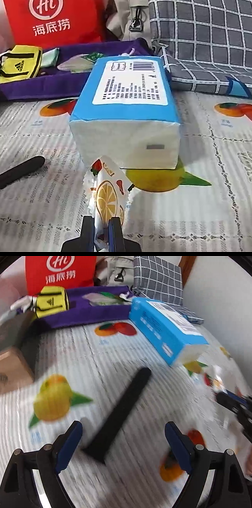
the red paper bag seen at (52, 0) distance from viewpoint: 42 cm
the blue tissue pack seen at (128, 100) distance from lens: 18 cm
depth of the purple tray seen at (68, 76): 31 cm
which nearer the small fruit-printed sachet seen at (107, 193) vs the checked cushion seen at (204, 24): the small fruit-printed sachet
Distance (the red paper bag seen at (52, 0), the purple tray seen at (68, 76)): 26 cm
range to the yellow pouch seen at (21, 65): 37 cm
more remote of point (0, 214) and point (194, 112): point (194, 112)
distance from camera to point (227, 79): 31 cm
